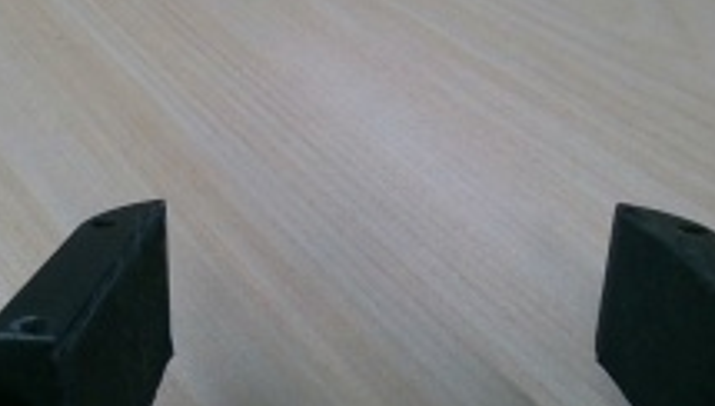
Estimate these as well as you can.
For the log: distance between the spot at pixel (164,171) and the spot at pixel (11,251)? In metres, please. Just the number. 0.033
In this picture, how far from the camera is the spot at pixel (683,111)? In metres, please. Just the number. 0.153
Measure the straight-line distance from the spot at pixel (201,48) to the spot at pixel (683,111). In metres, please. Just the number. 0.105
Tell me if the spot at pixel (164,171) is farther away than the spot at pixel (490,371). yes
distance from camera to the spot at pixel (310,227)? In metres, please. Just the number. 0.137
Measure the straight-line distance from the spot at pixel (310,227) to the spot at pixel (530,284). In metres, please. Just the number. 0.041
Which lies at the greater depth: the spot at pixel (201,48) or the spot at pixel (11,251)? spot at pixel (201,48)
